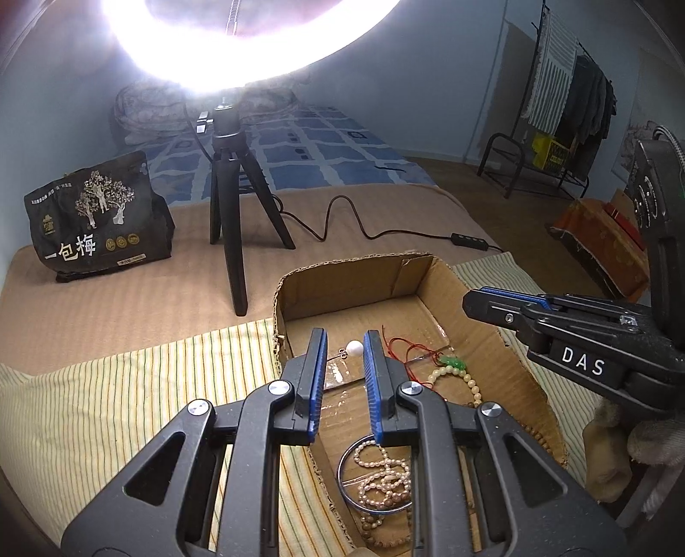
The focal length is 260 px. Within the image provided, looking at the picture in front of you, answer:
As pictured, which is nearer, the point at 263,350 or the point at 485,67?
the point at 263,350

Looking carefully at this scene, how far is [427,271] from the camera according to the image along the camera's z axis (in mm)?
274

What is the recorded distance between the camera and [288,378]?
0.086 m

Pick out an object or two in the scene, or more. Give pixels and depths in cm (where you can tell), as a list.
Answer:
- metal bangle (343, 471)
- cardboard box (505, 356): 19.0 cm
- striped cloth (141, 399): 16.5 cm
- pale bead bracelet (465, 386)
- pearl strand (385, 476)
- black snack bag (101, 217)

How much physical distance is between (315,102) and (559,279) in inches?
62.77

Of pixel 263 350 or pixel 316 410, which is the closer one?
pixel 316 410

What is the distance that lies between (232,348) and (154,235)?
0.583 ft

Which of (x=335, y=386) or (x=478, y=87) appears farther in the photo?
(x=478, y=87)

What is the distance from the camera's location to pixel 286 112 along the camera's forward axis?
85.9cm

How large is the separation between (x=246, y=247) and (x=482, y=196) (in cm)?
152.5

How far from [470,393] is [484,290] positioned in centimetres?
12.2

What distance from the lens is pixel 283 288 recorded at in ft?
0.706

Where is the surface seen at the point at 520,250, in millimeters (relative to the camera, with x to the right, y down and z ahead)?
(849, -94, 1057)

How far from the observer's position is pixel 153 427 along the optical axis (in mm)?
151

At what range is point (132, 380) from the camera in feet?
0.571

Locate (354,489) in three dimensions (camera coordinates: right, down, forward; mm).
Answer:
(8, 161, 145)

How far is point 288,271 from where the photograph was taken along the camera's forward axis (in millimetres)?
314

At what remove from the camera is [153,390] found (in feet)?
0.574
